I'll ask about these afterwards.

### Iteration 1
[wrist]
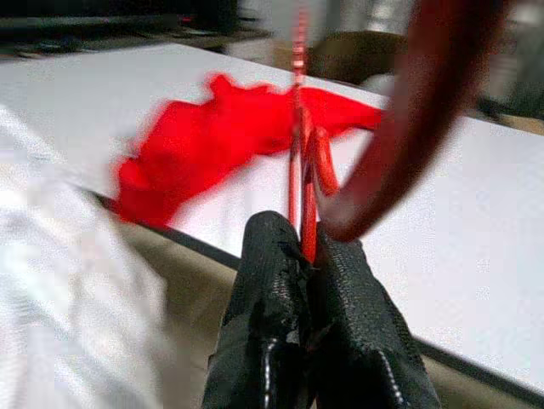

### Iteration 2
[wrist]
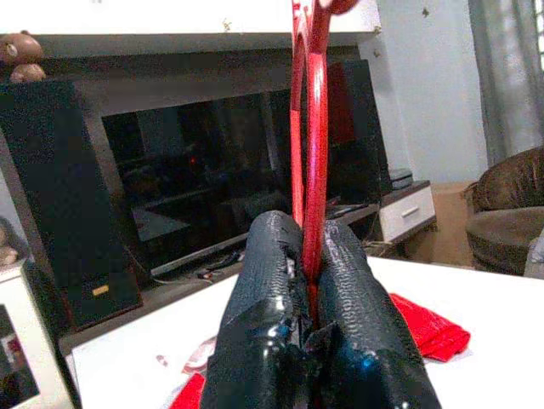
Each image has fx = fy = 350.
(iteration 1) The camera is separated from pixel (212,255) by 27 cm.
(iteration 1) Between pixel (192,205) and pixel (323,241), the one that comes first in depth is pixel (323,241).
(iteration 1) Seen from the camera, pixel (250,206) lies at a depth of 32 cm.
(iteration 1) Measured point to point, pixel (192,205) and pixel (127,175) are 6 cm apart.
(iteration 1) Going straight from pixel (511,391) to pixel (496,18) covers 24 cm.
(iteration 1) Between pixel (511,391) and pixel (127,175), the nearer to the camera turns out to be pixel (511,391).
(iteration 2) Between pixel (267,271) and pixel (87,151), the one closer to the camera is pixel (267,271).
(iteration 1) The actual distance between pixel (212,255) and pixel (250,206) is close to 7 cm.
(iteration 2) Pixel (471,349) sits 48 cm from the camera.
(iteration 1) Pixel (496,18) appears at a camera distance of 5 cm.
